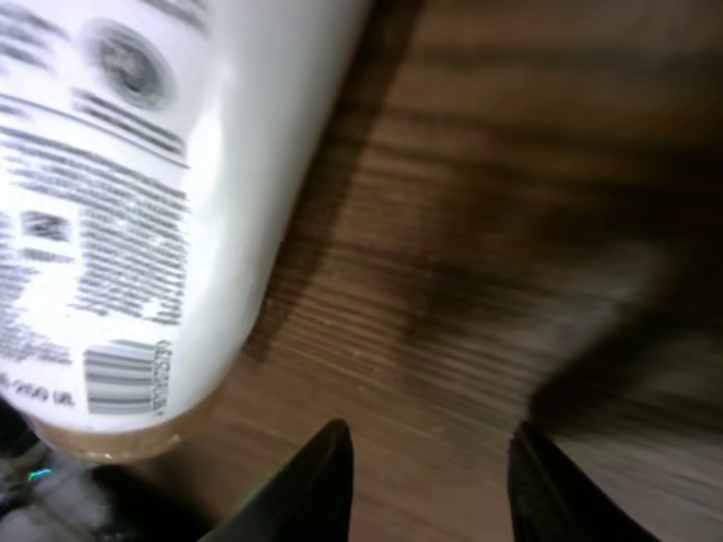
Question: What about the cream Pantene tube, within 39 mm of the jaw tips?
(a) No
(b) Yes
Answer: (a) No

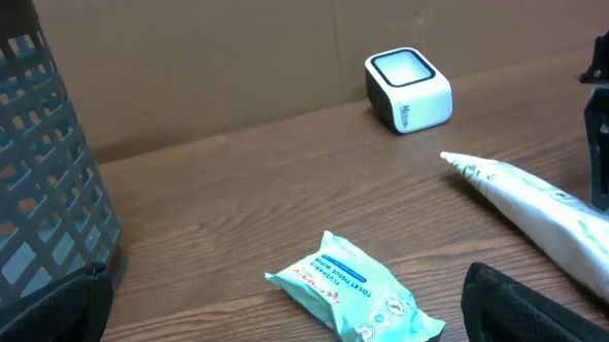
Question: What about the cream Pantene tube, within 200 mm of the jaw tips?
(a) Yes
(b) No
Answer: (b) No

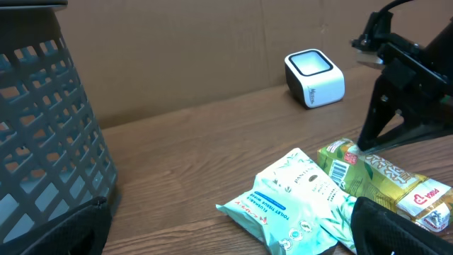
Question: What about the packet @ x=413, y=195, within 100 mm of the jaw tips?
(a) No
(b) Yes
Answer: (a) No

